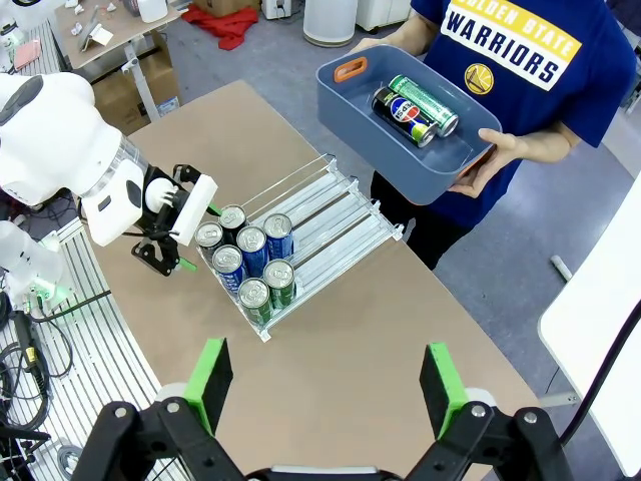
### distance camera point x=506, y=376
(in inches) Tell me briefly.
The distance between the lens and point x=506, y=376 is 26.5 inches.

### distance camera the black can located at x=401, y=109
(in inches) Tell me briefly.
The distance between the lens and the black can located at x=401, y=109 is 21.6 inches.

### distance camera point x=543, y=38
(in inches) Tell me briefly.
The distance between the lens and point x=543, y=38 is 17.1 inches.

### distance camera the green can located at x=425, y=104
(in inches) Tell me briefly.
The distance between the lens and the green can located at x=425, y=104 is 21.5 inches.

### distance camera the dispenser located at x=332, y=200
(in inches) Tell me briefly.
The distance between the lens and the dispenser located at x=332, y=200 is 32.3 inches.

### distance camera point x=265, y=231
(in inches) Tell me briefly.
The distance between the lens and point x=265, y=231 is 24.7 inches.

